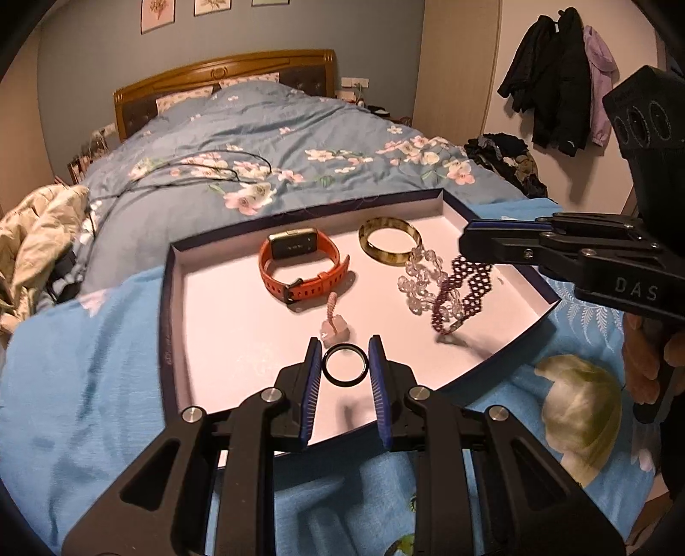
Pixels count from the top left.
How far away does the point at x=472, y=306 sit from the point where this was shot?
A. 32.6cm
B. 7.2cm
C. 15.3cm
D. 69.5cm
C.

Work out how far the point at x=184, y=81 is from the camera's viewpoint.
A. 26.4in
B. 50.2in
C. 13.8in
B.

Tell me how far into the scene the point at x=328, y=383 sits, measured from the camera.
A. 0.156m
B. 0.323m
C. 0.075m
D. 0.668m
A.

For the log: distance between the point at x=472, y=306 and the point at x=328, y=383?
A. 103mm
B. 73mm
A.

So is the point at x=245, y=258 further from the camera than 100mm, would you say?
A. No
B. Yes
B.

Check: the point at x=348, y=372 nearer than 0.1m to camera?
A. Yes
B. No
B.

